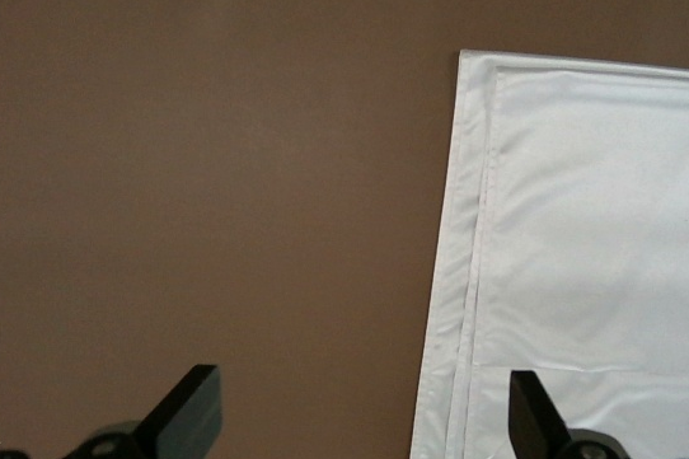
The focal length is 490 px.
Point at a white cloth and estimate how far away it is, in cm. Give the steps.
Position in the image: (617, 261)
Endpoints: (603, 62), (603, 431)
Size in pixels = 431 - 62 = 369 px
Actual size ≈ 44.0 cm
Distance = focal length * actual size / size in pixels = 490 * 44.0 / 369 = 58.4 cm
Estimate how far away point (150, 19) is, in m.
0.582
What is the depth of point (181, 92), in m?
0.586
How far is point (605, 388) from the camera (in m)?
0.591
